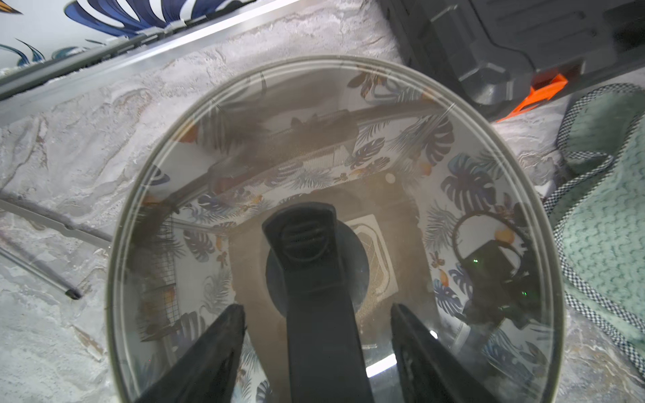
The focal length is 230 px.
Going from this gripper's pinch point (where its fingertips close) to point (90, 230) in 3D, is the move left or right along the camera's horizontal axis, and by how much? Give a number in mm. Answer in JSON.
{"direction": "left", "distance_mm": 272}

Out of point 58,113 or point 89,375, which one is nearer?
point 89,375

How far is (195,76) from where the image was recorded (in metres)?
0.294

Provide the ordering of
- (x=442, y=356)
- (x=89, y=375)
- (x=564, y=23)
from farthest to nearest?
(x=89, y=375)
(x=564, y=23)
(x=442, y=356)

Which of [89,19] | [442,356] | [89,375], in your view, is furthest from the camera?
[89,19]

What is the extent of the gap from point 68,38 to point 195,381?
0.473 meters

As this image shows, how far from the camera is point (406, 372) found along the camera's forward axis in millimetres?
82

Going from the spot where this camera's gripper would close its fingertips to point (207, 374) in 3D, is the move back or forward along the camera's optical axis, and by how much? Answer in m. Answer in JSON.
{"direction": "back", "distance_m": 0.026}

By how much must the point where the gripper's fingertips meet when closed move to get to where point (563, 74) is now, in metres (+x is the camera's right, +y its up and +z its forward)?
(0.211, 0.144, 0.097)

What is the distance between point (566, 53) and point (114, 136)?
1.566 feet

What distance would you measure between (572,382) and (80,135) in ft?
1.963

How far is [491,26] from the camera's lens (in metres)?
0.191

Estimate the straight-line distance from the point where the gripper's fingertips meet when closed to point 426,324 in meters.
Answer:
0.166

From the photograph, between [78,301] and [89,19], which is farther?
[89,19]

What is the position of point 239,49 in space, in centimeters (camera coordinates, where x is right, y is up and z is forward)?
(-10.4, 17.5, 29.6)

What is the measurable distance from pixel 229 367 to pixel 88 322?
289 mm

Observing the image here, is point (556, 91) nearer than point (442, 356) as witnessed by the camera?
No

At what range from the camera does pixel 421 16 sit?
8.42 inches

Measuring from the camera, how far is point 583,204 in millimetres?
231

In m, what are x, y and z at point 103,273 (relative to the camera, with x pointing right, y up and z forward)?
(-0.247, -0.090, 0.259)

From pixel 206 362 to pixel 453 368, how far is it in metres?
0.072

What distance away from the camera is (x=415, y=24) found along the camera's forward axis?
0.741 feet

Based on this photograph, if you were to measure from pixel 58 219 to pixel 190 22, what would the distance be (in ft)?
0.984

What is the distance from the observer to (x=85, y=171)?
0.284 metres

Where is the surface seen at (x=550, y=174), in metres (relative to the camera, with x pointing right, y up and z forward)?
(0.249, 0.016, 0.240)

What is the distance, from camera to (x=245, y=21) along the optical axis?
304 mm

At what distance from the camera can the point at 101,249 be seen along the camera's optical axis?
264mm
